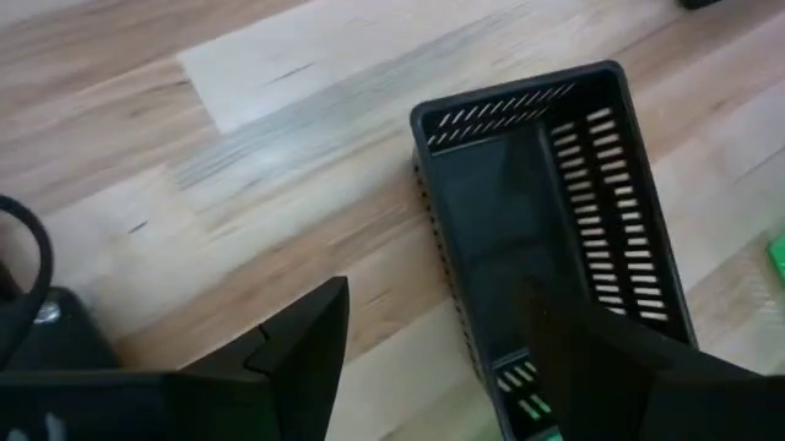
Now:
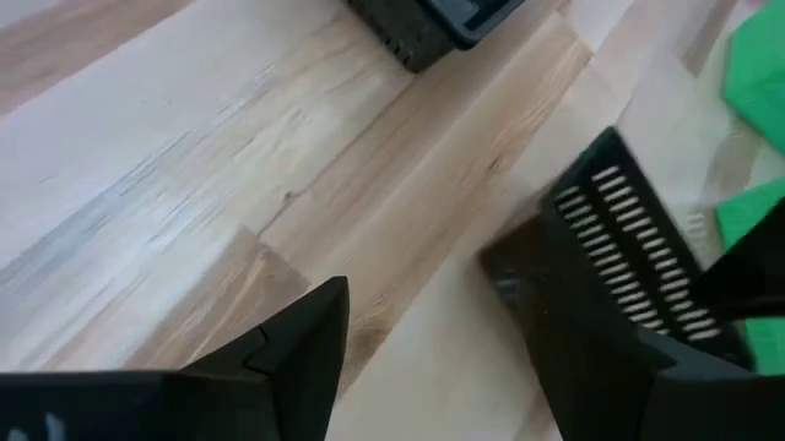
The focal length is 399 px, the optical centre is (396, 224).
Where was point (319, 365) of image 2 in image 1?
on the gripper
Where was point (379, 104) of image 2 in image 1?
[657, 24]
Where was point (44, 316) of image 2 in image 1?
[434, 83]
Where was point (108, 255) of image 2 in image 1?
[473, 60]
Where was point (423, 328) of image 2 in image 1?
hidden
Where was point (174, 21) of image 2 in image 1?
out of view
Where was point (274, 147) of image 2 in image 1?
[581, 29]
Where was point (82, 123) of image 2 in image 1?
out of view
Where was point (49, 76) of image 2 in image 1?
out of view
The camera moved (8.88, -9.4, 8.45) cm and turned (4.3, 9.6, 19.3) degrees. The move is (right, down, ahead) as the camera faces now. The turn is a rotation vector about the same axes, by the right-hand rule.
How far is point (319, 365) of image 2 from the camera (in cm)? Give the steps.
In image 1: it moves with the camera, so can't triangulate
Depth: about 7.9 cm
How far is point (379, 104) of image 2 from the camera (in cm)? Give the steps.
In image 1: (657, 24)
Lens distortion: small
Corrected for the turn = (657, 24) rotated by (-4.3, -9.6, -19.3) degrees = (499, 17)
Parallax in x = 499 - 379 = 120 px
Pixels from centre = 499 - 396 = 103 px
Depth = (focal length * move right - pixels from centre * move ahead) / parallax = (399 * 8.88 - 103 * 8.45) / 120 = (3543.12 - 870.35) / 120 = 2672.77 / 120 = 22.3 cm
